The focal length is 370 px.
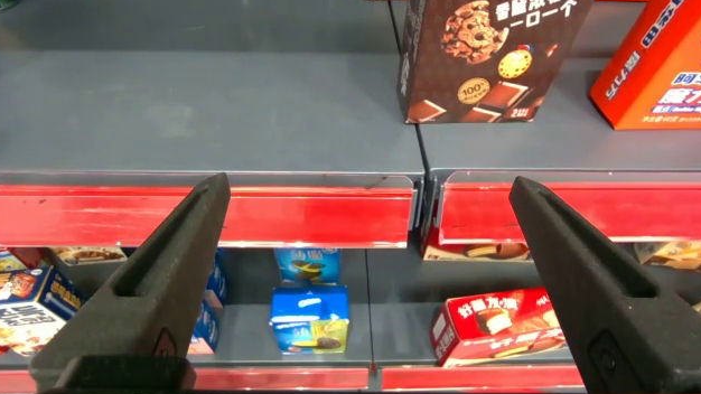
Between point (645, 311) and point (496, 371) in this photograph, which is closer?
point (645, 311)

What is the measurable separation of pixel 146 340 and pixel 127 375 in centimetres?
1.0

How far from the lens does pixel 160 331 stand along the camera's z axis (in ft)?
0.240

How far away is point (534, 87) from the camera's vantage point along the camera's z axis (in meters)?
0.227

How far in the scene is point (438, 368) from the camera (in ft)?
1.730

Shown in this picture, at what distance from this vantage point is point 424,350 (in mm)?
538

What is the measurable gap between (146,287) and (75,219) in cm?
18.8

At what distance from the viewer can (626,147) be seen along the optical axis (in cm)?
23.4

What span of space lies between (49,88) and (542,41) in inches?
13.13

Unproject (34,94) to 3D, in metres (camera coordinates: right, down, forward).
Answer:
(-0.228, -0.074, 0.260)

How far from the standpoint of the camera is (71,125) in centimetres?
24.0

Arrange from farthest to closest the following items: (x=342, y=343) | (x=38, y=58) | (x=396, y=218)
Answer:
(x=342, y=343) > (x=38, y=58) > (x=396, y=218)

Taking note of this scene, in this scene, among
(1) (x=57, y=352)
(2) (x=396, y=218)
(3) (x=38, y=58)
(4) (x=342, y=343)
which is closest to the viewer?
(1) (x=57, y=352)

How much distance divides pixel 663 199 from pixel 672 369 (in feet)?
0.681

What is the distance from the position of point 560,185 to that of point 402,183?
3.66 inches

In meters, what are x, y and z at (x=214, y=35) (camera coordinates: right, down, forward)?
(-0.119, -0.141, 0.317)

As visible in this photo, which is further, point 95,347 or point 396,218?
point 396,218

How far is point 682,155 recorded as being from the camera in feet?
0.751

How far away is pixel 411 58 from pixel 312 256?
0.376 m

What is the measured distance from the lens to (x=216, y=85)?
27.1cm

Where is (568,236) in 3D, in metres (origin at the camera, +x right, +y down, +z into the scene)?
(0.056, 0.010, 0.094)

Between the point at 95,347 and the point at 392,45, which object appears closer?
the point at 95,347

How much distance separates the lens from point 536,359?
0.526 meters
